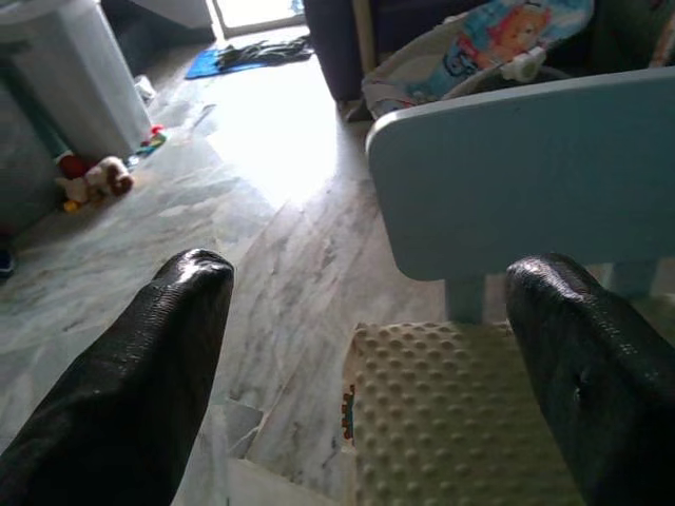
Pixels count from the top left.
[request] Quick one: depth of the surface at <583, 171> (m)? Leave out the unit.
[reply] 0.398
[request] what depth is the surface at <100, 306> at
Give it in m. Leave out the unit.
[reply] 1.193
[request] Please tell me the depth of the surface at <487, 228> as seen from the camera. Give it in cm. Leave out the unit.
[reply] 43.7
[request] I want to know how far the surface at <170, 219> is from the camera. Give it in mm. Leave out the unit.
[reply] 1415
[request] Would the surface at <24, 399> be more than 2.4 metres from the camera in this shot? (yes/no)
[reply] no
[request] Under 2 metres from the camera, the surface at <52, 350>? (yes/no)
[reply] yes
